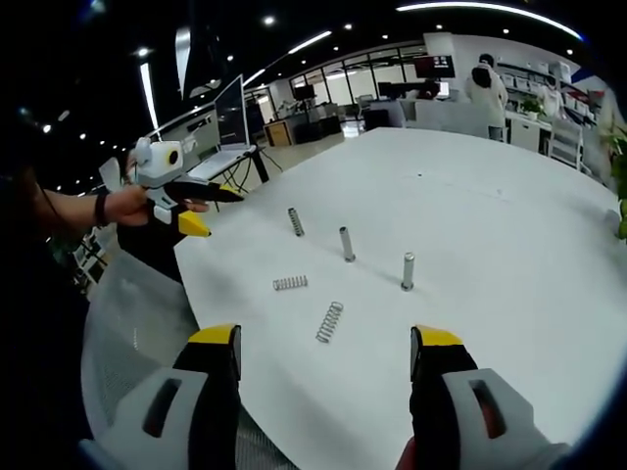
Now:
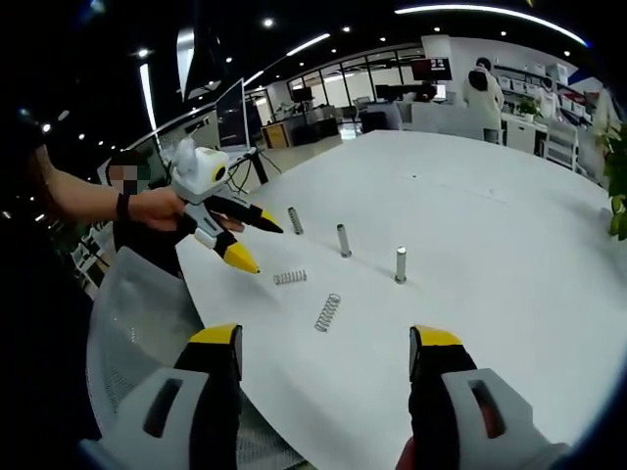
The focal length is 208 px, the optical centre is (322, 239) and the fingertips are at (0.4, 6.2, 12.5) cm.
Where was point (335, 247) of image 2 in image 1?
[338, 250]
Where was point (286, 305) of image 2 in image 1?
[286, 312]
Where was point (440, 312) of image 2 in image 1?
[444, 316]
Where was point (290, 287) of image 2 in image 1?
[290, 293]
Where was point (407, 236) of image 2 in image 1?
[411, 237]
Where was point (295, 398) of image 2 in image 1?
[296, 396]
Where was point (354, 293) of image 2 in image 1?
[357, 300]
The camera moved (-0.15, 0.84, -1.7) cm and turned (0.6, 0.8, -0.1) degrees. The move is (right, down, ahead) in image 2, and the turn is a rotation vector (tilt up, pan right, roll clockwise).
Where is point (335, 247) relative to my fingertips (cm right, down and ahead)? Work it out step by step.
Same point in image 1: (338, 250)
Lens distortion: small
Corrected for the turn = (338, 250) rotated by (-0.6, -0.8, 0.1) degrees = (335, 252)
Disparity in y = 252 - 247 = 5 px, too small to triangulate
Estimated depth ≈ 36.5 cm
Right of the camera = (x - centre x) × depth / focal length = (335 - 322) × 36.5 / 208 = 2.3 cm
Down from the camera = (y - centre y) × depth / focal length = (247 - 239) × 36.5 / 208 = 1.4 cm
Offset = (right, down, depth) - fingertips = (2.3, 1.4, 36.5) - (0.4, 6.2, 12.5) = (1.9, -4.8, 24.0) cm
Would closing now pinch that exact spot? no
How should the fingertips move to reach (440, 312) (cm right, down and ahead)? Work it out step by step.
Same point in image 1: (444, 316)
Lens distortion: too large to triangulate
Estimated depth ≈ 21.6 cm
Right of the camera ≈ 14.6 cm
Down from the camera ≈ 9.1 cm
Offset = (right, down, depth) - fingertips = (14.6, 9.1, 21.6) - (0.4, 6.2, 12.5) = (14.2, 2.9, 9.1) cm
Would closing now pinch that exact spot? no
